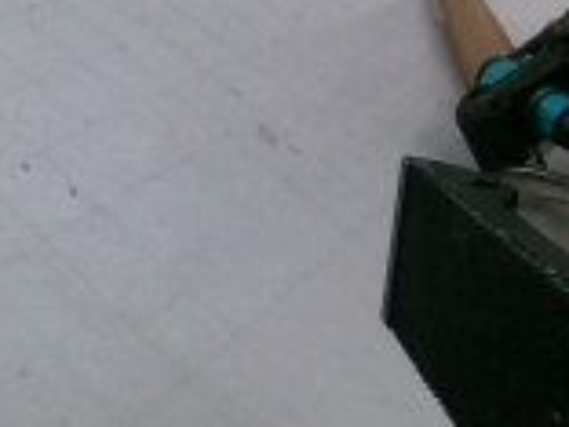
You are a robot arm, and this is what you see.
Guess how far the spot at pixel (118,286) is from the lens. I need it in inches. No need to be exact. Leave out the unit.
7

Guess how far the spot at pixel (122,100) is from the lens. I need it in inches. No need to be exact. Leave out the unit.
9

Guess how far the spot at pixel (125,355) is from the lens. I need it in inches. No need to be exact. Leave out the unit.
7

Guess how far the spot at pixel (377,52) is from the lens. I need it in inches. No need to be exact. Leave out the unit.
13

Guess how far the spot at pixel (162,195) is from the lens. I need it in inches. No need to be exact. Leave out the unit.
9

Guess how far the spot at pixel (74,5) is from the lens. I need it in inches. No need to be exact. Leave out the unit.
10

